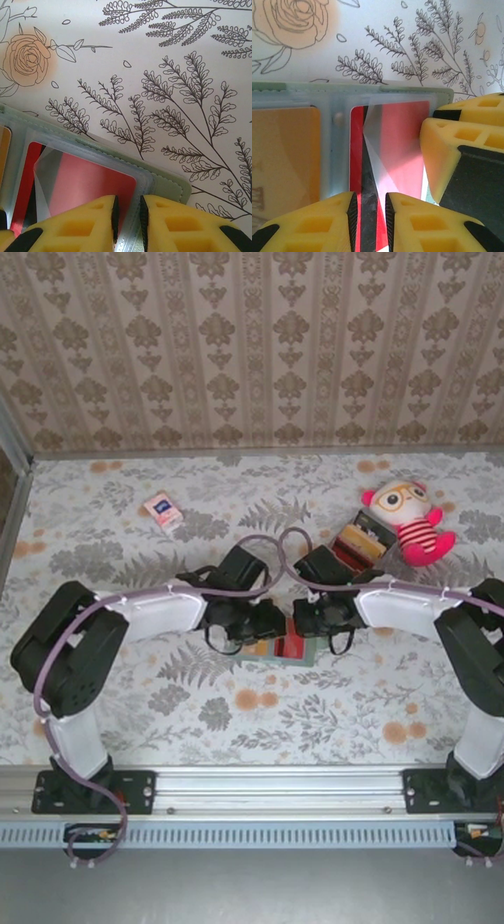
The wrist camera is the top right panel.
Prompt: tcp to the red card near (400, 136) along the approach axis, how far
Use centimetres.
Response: Estimated 2.7cm.

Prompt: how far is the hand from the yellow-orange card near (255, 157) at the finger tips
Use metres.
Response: The gap is 0.052m.

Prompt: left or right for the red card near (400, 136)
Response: Right, judging by the image.

